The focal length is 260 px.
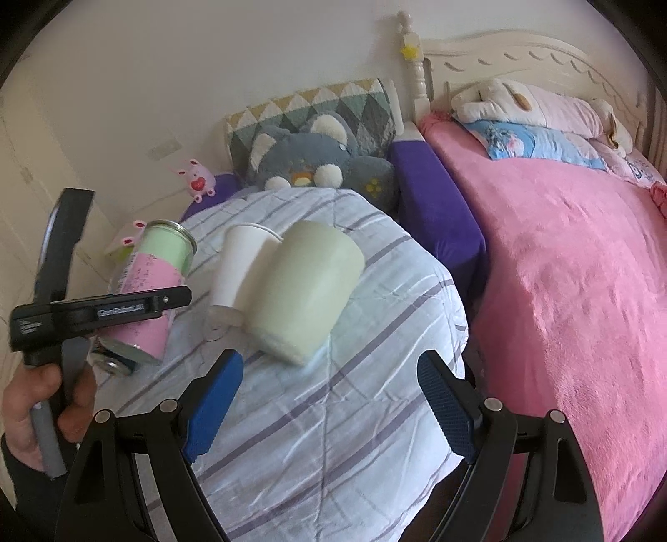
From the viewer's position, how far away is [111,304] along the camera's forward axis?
0.121 m

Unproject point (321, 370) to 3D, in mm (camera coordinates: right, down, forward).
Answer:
(-6, 69, 201)

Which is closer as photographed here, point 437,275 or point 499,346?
point 437,275

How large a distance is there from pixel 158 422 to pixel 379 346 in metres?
0.171

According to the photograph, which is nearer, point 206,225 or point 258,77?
point 206,225

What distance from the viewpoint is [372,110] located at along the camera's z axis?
764mm

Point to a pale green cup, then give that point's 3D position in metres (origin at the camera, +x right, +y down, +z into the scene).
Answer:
(304, 288), at (-0.017, 0.002, 0.184)

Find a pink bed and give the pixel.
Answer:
[562,271]

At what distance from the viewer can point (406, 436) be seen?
15.3cm

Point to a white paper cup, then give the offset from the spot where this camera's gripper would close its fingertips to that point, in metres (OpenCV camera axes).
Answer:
(235,267), offset (-0.086, -0.053, 0.095)

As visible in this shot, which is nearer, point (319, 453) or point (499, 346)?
point (319, 453)

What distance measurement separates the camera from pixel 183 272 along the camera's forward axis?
0.735ft

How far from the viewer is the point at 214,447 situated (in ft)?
0.568

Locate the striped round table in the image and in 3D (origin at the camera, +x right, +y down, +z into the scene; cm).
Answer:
[333, 417], at (0.4, 9.8, 17.4)

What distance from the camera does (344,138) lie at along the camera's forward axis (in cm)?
76.9

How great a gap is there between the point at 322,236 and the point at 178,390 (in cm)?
21.1

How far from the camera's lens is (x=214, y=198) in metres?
0.828

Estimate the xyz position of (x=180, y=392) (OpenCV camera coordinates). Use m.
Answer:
(-0.152, 0.109, 0.216)

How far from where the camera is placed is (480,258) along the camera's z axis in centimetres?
46.6

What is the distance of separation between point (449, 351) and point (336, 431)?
0.111 meters

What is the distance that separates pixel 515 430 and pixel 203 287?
13.22 inches
